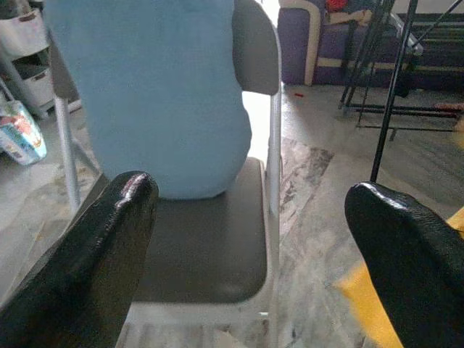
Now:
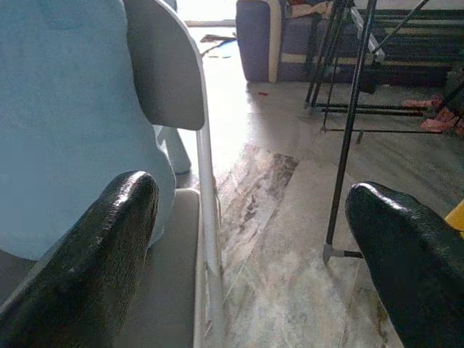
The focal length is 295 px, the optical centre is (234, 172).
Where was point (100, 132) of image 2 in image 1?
[207, 89]
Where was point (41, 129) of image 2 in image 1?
[168, 85]
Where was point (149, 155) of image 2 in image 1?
[237, 112]
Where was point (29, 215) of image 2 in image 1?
[146, 153]
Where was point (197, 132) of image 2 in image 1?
[271, 96]
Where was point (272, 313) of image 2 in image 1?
[310, 280]
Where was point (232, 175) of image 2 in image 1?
hidden
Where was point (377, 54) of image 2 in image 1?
[416, 48]
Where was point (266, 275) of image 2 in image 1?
[304, 249]
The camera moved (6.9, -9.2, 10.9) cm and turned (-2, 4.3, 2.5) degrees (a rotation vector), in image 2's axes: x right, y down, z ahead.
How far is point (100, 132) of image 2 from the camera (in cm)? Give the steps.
In image 1: (207, 89)
Lens distortion: small
Without the rotation = (207, 89) rotated by (2, -4.3, -2.5) degrees = (180, 79)
Parallax in x = 180 − 100 = 80 px
Pixels from centre = 180 − 234 = -54 px
Depth = (focal length × move right − pixels from centre × move ahead) ÷ parallax = (295 × 6.9 − (-54) × 10.9) ÷ 80 = (2035.5 − (-588.6)) ÷ 80 = 2624.1 ÷ 80 = 32.8 cm
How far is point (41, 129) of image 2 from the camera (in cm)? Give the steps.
In image 1: (168, 85)
Lens distortion: small
Without the rotation = (168, 85) rotated by (2, -4.3, -2.5) degrees = (139, 75)
Parallax in x = 139 − 41 = 98 px
Pixels from centre = 139 − 234 = -95 px
Depth = (focal length × move right − pixels from centre × move ahead) ÷ parallax = (295 × 6.9 − (-95) × 10.9) ÷ 98 = (2035.5 − (-1035.5)) ÷ 98 = 3071 ÷ 98 = 31.3 cm
